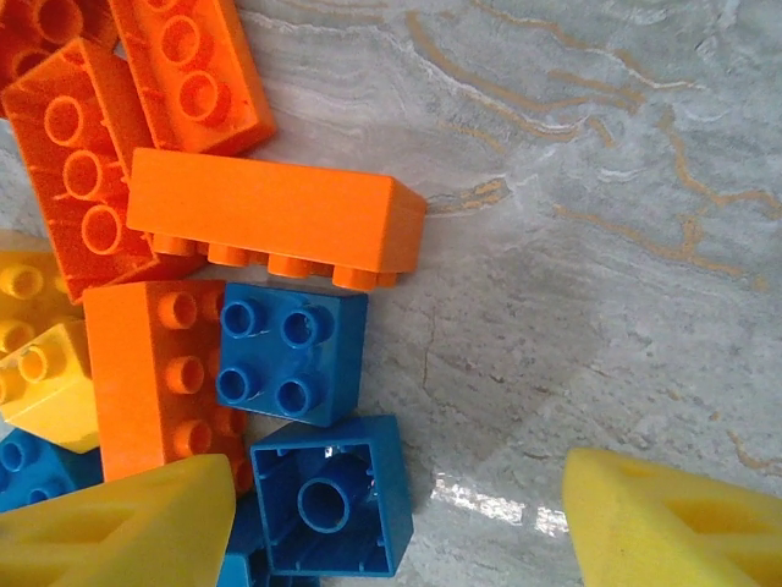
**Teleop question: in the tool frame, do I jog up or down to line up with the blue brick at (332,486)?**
down

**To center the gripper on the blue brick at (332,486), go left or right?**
left

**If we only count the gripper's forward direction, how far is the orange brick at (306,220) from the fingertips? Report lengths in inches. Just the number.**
1.0

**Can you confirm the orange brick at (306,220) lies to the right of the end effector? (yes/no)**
no

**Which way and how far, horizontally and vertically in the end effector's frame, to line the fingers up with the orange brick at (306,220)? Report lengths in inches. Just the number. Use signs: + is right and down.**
(-0.7, -1.7)

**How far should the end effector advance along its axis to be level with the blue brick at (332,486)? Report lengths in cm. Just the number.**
1.8

